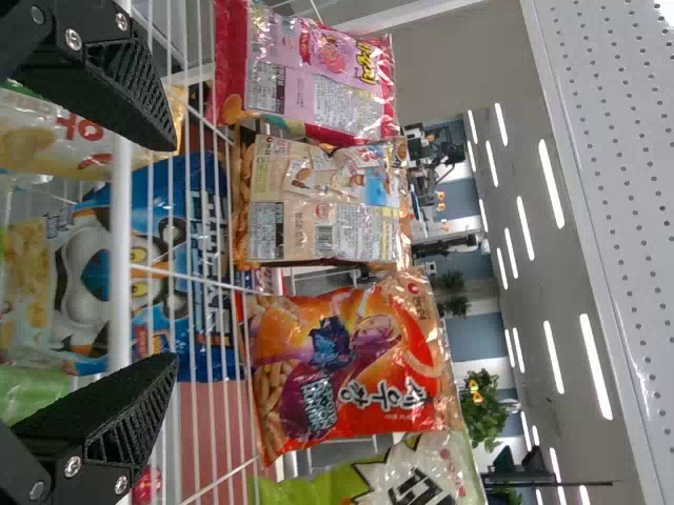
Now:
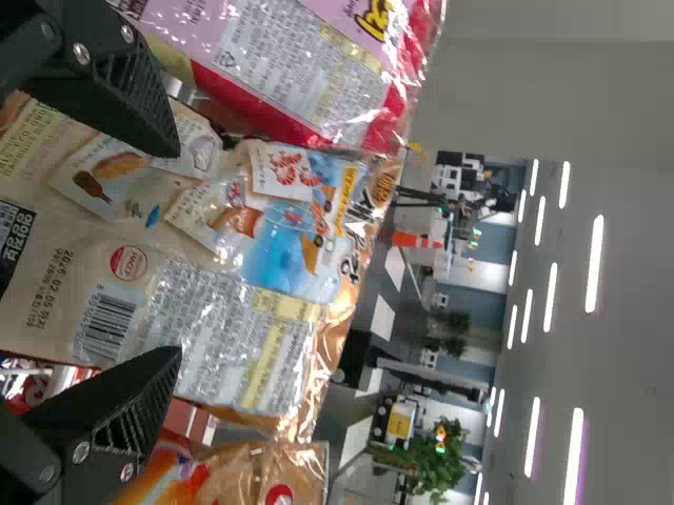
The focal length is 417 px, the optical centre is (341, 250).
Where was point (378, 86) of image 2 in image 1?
[379, 106]
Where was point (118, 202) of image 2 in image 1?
[312, 187]
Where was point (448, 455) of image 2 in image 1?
[486, 403]
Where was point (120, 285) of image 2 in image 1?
[323, 220]
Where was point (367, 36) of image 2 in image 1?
[367, 84]
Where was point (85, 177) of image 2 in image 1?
[296, 181]
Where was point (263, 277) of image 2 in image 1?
[373, 201]
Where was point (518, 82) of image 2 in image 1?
[432, 55]
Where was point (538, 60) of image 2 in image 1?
[442, 33]
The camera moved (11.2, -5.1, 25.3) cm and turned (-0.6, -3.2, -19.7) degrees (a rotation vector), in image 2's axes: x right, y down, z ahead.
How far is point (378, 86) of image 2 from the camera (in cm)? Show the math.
Same point in image 1: (379, 106)
Lens distortion: small
Without the rotation = (379, 106) rotated by (0.6, 3.2, 19.7) degrees = (450, 125)
Parallax in x = 450 - 378 = 72 px
Pixels from centre = 450 - 341 = 109 px
Depth = (focal length · move right - pixels from centre · move ahead) / parallax = (417 · 11.2 - 109 · 25.3) / 72 = (4670.4 - 2757.7) / 72 = 1912.7 / 72 = 26.6 cm
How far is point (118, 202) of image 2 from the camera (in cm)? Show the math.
Same point in image 1: (312, 187)
Lens distortion: small
Without the rotation = (312, 187) rotated by (0.6, 3.2, 19.7) degrees = (359, 181)
Parallax in x = 359 - 118 = 241 px
Pixels from centre = 359 - 341 = 18 px
Depth = (focal length · move right - pixels from centre · move ahead) / parallax = (417 · 11.2 - 18 · 25.3) / 241 = (4670.4 - 455.4) / 241 = 4215 / 241 = 17.5 cm
